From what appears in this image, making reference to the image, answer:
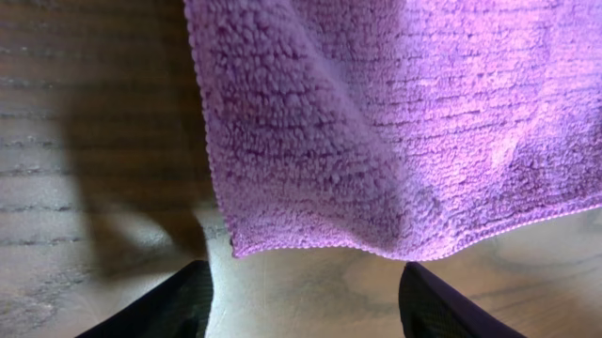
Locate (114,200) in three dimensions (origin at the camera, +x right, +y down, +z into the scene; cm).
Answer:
(-5.3, 0.9, 8.6)

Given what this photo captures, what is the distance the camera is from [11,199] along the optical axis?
76mm

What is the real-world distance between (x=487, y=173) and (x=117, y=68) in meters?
0.14

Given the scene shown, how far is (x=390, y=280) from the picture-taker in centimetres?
14.0

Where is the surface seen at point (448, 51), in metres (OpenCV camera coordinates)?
(0.052, -0.043, 0.109)

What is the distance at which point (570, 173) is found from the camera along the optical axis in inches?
5.99

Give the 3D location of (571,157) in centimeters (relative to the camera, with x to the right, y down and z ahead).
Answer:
(13.4, -0.6, 15.2)

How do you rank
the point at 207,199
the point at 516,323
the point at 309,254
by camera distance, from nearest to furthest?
the point at 207,199, the point at 309,254, the point at 516,323

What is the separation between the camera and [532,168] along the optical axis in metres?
0.15

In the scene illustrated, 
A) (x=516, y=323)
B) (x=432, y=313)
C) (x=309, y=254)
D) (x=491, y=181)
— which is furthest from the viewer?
(x=516, y=323)

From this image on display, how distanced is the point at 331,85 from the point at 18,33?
73 mm

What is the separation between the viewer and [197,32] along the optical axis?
0.07m

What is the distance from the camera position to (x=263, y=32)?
0.234ft

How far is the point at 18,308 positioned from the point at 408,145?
0.427ft

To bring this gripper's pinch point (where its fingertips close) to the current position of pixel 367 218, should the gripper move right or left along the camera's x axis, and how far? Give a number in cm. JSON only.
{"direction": "right", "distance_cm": 2.1}

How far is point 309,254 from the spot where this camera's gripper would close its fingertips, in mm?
23

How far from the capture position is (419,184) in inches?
4.49

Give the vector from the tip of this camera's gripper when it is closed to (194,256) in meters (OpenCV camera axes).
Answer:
(-0.035, -0.005, 0.005)

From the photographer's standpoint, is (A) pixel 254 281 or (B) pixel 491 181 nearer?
(A) pixel 254 281

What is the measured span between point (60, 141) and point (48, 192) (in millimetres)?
14

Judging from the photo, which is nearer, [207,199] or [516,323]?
[207,199]

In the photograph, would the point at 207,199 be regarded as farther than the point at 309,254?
No

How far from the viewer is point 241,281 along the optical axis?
109mm

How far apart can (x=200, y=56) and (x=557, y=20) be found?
14.4 cm

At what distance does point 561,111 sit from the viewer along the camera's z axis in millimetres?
142

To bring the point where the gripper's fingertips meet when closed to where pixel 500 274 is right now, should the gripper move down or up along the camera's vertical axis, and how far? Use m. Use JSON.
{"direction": "down", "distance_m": 0.028}

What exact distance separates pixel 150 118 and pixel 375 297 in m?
0.12
